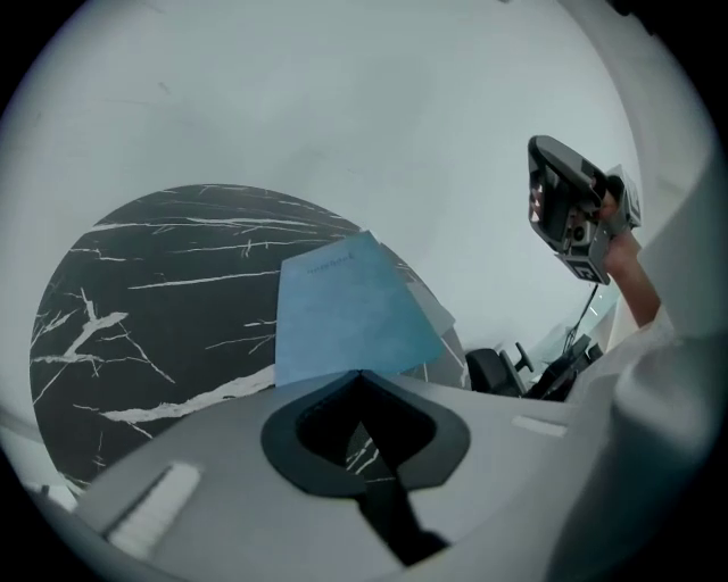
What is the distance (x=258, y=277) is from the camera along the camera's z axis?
22.4 cm

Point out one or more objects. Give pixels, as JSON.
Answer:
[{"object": "notebook", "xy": [347, 306]}, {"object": "black table", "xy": [137, 296]}]

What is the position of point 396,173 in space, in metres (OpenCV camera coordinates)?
(0.119, -0.409, 0.533)

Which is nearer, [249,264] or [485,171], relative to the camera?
[249,264]

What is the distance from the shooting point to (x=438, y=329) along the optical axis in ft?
1.107

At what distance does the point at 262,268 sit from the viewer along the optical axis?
0.789 feet

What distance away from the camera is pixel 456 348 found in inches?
13.68

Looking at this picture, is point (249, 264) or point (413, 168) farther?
point (413, 168)

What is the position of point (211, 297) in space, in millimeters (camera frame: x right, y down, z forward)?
(-179, 10, 163)

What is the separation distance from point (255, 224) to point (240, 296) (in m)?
0.207

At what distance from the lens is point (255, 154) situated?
0.458 metres

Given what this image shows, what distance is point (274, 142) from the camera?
1.491 ft

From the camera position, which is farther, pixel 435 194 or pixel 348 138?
pixel 435 194

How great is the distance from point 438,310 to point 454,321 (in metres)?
0.055

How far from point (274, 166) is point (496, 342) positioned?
159.4 centimetres

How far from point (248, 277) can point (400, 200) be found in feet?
1.879

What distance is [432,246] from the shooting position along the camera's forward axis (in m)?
0.677

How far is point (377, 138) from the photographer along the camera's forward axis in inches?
18.30
